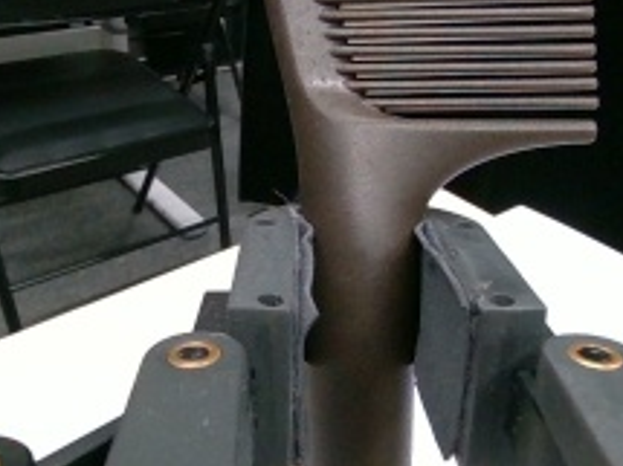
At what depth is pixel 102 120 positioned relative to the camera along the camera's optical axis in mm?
1063

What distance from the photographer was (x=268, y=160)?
62.64 inches

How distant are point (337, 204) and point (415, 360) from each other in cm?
2.9

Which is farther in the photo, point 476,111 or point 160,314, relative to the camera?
point 160,314

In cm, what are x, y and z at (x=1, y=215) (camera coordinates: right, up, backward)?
(-76.0, 4.2, -154.3)

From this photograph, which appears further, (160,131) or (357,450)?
(160,131)

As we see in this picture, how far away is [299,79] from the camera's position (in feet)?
0.340

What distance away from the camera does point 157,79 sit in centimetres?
122.8

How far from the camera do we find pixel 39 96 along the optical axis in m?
1.103

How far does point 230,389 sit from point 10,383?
11.78 inches

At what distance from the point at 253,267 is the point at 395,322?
2.7cm

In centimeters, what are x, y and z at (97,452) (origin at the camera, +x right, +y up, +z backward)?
(-2.5, -2.5, -7.1)

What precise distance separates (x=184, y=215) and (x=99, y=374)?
1253 mm

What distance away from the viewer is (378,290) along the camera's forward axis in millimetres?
100

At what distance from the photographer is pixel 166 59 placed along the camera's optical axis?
1992 millimetres

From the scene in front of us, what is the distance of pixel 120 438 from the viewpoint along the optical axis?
0.060 metres

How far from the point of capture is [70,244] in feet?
4.841

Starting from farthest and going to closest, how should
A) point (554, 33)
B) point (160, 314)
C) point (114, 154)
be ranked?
point (114, 154), point (160, 314), point (554, 33)

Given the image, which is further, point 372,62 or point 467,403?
point 372,62

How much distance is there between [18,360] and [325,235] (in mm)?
289

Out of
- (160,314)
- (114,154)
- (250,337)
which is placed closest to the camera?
(250,337)

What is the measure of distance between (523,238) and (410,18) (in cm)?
37.1

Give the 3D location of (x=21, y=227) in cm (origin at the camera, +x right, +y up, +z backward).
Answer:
(-69.7, 1.3, -151.5)
